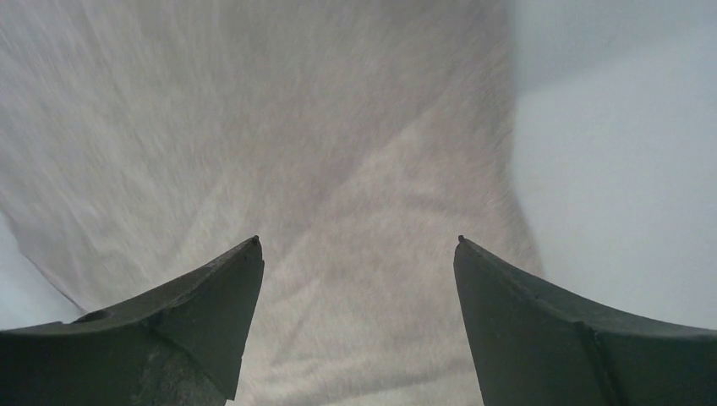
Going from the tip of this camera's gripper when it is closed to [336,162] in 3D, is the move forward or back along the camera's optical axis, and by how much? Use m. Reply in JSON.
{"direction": "forward", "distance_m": 0.068}

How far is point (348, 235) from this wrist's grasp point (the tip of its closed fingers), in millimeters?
89

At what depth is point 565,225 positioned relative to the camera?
0.624 feet

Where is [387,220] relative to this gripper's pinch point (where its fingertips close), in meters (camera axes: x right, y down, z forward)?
(0.017, -0.006, 0.074)

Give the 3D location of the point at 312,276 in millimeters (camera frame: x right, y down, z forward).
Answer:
(-36, 53, 266)

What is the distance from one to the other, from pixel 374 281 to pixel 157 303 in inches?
7.05

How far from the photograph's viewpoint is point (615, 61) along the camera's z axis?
15.2 centimetres

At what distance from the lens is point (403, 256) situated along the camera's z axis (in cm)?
23.1

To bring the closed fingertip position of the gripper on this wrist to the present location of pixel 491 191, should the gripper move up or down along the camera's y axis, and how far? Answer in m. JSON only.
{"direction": "up", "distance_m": 0.023}

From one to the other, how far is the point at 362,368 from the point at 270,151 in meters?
0.189

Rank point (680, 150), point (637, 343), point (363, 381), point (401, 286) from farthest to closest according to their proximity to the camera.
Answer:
point (363, 381), point (401, 286), point (680, 150), point (637, 343)

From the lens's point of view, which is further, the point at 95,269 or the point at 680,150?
the point at 95,269

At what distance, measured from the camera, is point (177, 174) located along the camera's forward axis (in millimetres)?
265

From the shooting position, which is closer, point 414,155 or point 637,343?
point 637,343

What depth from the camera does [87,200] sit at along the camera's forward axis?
31.7 centimetres

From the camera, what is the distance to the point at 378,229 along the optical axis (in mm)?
229

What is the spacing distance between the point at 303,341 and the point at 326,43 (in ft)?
0.765

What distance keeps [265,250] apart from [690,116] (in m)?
0.252

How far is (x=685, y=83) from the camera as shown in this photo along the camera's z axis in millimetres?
148

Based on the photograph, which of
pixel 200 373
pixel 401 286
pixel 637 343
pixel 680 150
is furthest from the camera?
pixel 401 286

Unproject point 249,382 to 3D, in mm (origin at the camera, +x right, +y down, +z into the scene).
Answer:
(-114, 181, 365)

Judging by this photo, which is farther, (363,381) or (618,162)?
(363,381)

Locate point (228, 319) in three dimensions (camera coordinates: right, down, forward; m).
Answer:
(-0.040, 0.035, 0.110)

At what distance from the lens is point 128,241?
32.3cm

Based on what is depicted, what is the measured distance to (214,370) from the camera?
0.100 m

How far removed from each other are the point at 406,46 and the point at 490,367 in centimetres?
14.4

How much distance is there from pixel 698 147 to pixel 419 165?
0.123 m
